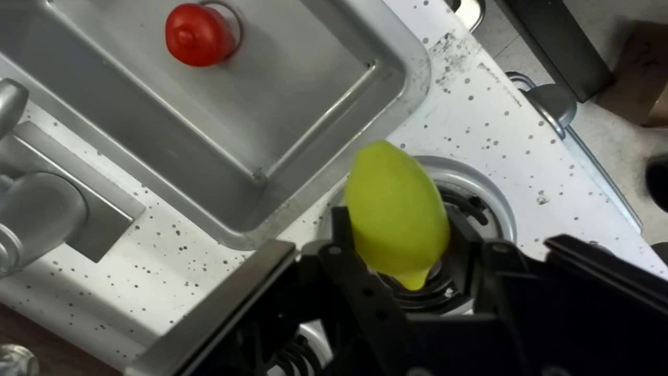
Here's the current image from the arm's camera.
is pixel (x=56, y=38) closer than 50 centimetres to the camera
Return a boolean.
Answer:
true
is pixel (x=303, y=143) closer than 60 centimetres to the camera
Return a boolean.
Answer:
true
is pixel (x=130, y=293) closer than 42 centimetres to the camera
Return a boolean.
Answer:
true
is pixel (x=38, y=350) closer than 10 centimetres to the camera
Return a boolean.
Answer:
false
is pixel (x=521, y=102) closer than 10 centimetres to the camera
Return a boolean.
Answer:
false
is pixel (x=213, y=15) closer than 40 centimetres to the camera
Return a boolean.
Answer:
true
